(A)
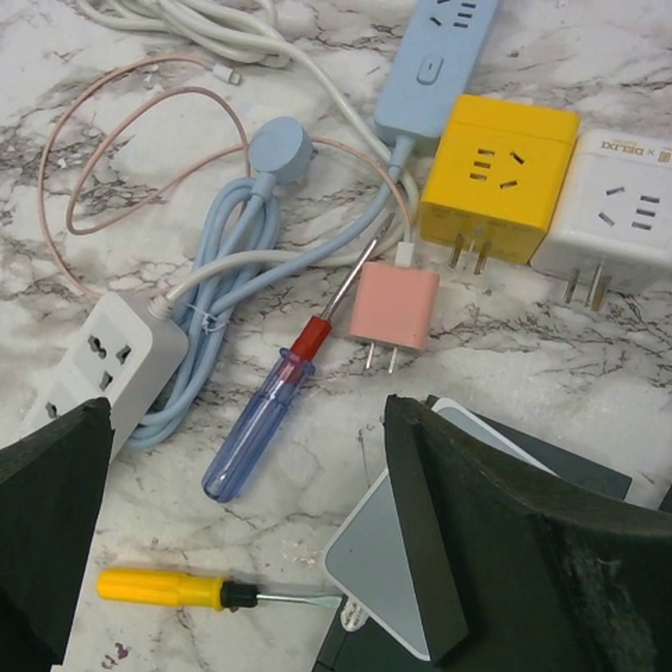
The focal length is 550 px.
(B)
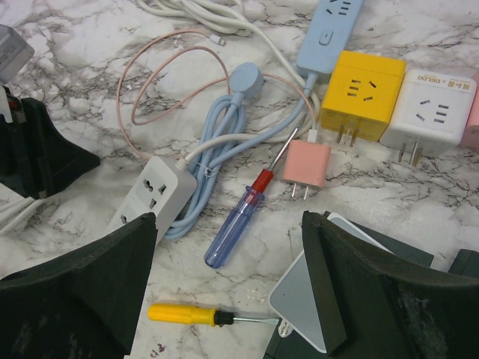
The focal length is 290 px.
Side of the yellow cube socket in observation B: right.
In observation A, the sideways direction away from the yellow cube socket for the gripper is left.
